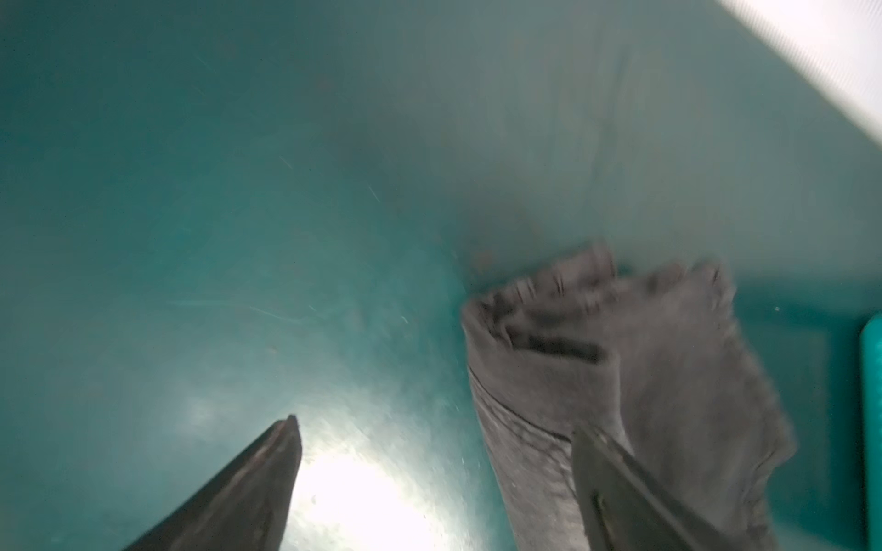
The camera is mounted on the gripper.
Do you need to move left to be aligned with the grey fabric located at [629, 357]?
No.

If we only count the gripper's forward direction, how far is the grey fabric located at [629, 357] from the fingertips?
11.7 cm.

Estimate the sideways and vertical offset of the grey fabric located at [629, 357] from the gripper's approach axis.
Right: 14.4 cm / down: 7.2 cm.

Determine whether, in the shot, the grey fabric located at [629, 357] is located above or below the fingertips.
Above.

